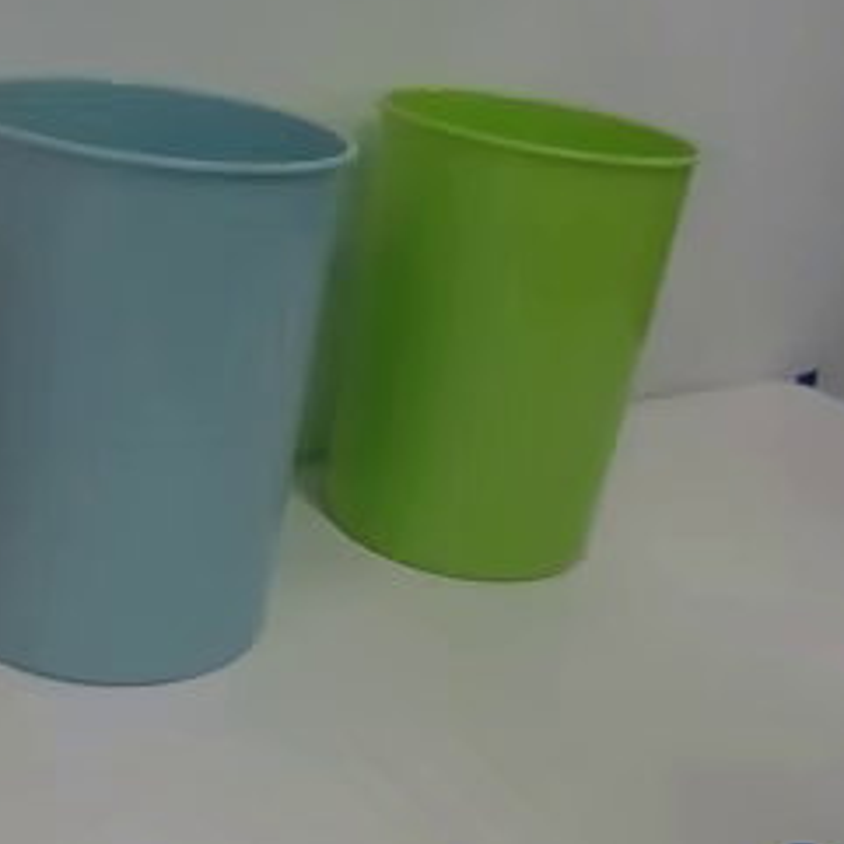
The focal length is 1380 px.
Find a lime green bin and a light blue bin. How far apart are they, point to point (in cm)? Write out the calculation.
Lime green bin: pixel (495, 323), depth: about 62.5 cm
Light blue bin: pixel (120, 383), depth: about 48.9 cm
Offset across the image: about 16.0 cm
Depth offset = 62.5 - 48.9 = 13.6 cm
Distance = sqrt(offset across the image^2 + depth offset^2) = sqrt(16.0^2 + 13.6^2) = 21.0 cm
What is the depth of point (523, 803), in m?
0.52
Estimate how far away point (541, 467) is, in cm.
66.1
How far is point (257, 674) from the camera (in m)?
0.58
